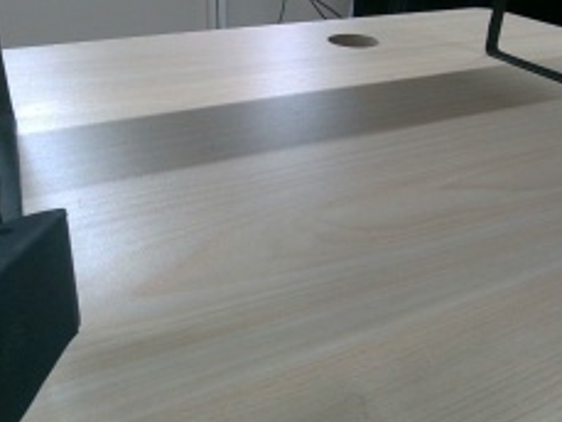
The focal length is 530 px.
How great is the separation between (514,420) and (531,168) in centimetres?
20.7

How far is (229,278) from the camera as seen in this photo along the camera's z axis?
24.3cm

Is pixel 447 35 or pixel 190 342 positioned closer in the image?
pixel 190 342

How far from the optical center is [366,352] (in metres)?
0.207

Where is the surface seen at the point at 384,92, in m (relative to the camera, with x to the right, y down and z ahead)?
(0.090, -0.104, 0.461)

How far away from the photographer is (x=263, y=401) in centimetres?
18.5

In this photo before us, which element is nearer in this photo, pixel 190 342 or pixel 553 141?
pixel 190 342

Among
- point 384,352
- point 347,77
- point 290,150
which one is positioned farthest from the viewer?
point 347,77

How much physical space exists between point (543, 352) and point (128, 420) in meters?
0.157

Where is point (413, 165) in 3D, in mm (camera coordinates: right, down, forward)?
(85, -29, 341)

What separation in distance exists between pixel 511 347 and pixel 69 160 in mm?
270

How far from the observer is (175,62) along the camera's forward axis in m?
0.511

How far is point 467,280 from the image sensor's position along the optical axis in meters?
0.248

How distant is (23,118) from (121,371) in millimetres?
271

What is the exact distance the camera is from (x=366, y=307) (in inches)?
9.04

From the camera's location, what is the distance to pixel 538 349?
0.212 m

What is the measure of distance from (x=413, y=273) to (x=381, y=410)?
0.083 metres

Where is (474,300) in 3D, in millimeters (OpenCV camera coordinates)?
(85, 39, 237)

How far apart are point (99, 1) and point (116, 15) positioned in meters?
0.052

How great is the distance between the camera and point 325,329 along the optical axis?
21.8 cm

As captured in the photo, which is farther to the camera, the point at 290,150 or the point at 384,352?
the point at 290,150

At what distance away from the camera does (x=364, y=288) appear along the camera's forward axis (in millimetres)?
241

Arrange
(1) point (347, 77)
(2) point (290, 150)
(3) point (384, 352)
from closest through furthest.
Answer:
(3) point (384, 352) < (2) point (290, 150) < (1) point (347, 77)
